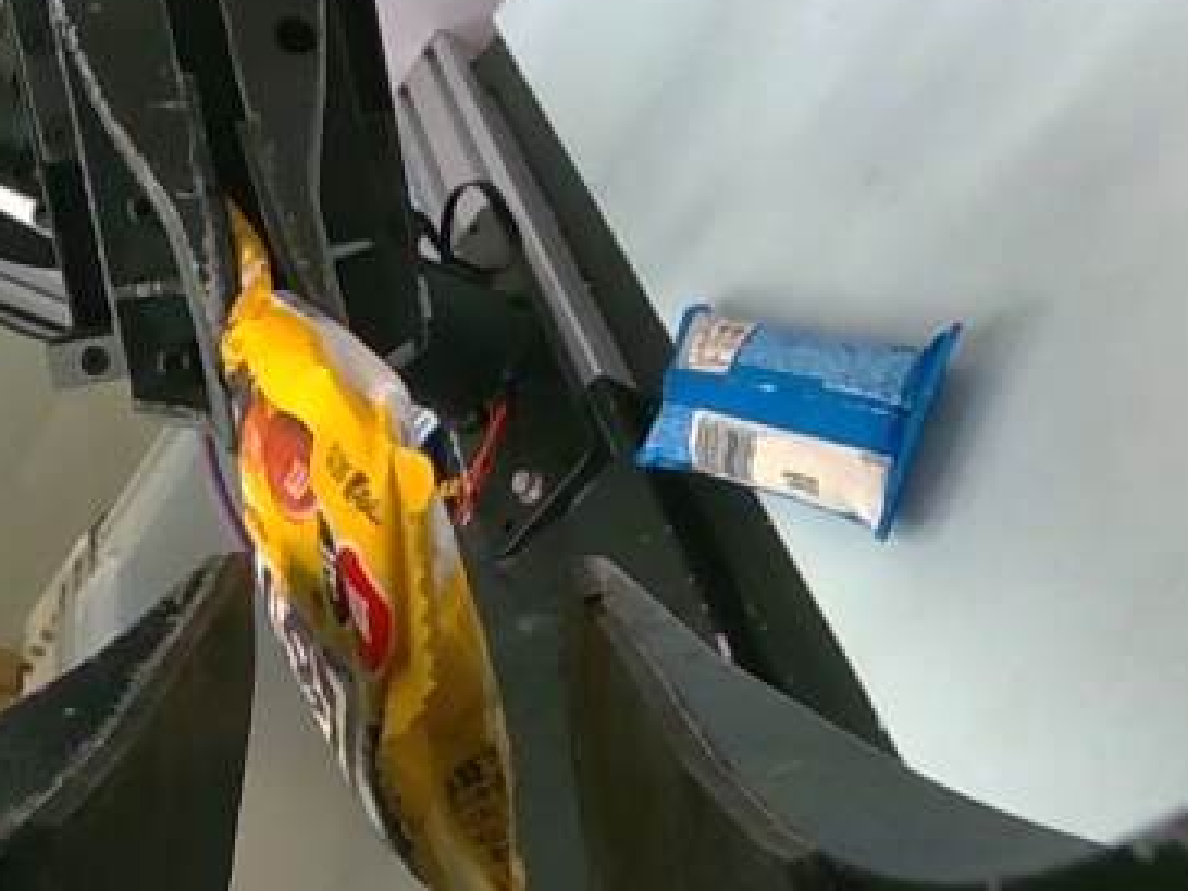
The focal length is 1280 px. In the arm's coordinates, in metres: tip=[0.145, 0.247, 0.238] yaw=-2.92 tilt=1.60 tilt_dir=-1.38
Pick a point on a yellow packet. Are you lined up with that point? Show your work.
Yellow packet: at (360, 576)
Going straight down, the gripper lands at: (405, 572)
Gap right in the image ≈ 0.009 m (as if seen from straight overhead; perspective puts the point's pixel left of the landing spot)
Gap up in the image ≈ -0.011 m
Image right, in the arm's axes = (cos(yaw), sin(yaw)) = (cos(-2.92), sin(-2.92)) = (-0.976, -0.220)
Image up, in the arm's axes = (-sin(yaw), cos(yaw)) = (0.220, -0.976)
Move = gap right × image right + gap up × image up = 0.009 × (-0.976, -0.220) + (-0.011) × (0.220, -0.976) = (-0.011, 0.009) m
Target = tip + move = (0.145, 0.247) + (-0.011, 0.009) = (0.134, 0.256) m
Distance to move = √((-0.011)² + 0.009²) = 0.014 m
Lined up (within 0.02 m)? 0.014 < 0.02, so yes
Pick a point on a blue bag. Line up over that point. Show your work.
Blue bag: at (804, 419)
Going straight down, the gripper lands at: (405, 572)
Gap right in the image ≈ -0.069 m (as if seen from straight overhead; perspective puts the point's pixel right of the landing spot)
Gap up in the image ≈ 0.177 m
Image right, in the arm's axes = (cos(yaw), sin(yaw)) = (cos(-2.92), sin(-2.92)) = (-0.976, -0.220)
Image up, in the arm's axes = (-sin(yaw), cos(yaw)) = (0.220, -0.976)
Move = gap right × image right + gap up × image up = -0.069 × (-0.976, -0.220) + 0.177 × (0.220, -0.976) = (0.106, -0.158) m
Target = tip + move = (0.145, 0.247) + (0.106, -0.158) = (0.251, 0.089) m
Distance to move = √(0.106² + (-0.158)²) = 0.190 m
Lined up before the move (within 0.02 m)? 0.190 ≥ 0.02, so no
